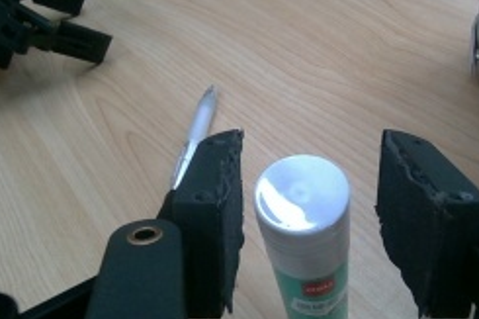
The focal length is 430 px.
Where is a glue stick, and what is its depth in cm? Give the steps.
Location: (302, 188)
Edge pixels: (268, 252), (347, 252)
Size in the image = 347 - 268 = 79 px
Physical size ≈ 2.2 cm
Depth = focal length × physical size / size in the image = 430 × 2.2 / 79 = 12.0 cm
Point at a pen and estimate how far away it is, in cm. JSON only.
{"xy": [204, 114], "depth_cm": 26.6}
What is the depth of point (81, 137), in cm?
27.8
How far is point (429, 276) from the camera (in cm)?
7.8
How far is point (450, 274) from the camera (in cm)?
7.7
